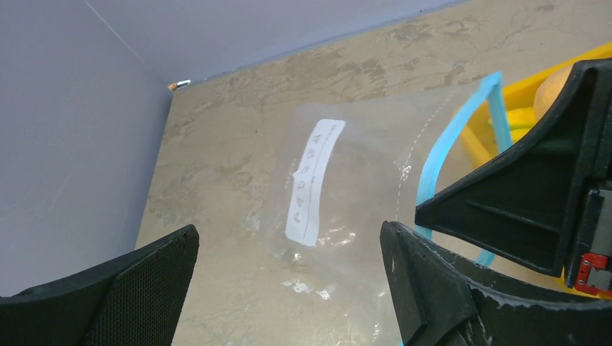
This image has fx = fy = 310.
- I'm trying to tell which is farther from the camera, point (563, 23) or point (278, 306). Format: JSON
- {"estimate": "point (563, 23)"}
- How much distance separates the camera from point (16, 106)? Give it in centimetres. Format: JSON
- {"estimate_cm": 41.3}
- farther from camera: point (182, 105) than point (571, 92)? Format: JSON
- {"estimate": true}
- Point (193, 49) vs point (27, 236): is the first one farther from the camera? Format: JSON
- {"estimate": true}
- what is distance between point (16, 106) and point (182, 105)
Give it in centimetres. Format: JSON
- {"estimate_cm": 27.6}
